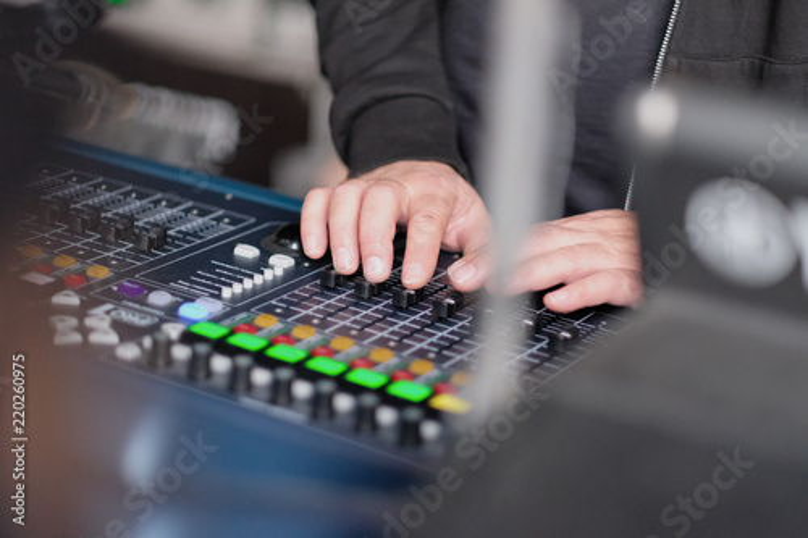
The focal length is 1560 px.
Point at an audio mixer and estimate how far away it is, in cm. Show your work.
Pixel: (260, 306)
Edges: (18, 228), (551, 378)
Apparent size = √((551 − 18)² + (378 − 228)²) = 554 px
True size ≈ 44.0 cm
Distance = focal length × true size ÷ apparent size = 1560 × 44.0 ÷ 554 = 123.9 cm
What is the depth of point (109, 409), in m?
1.13
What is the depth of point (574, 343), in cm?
121.3
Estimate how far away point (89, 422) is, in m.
1.13
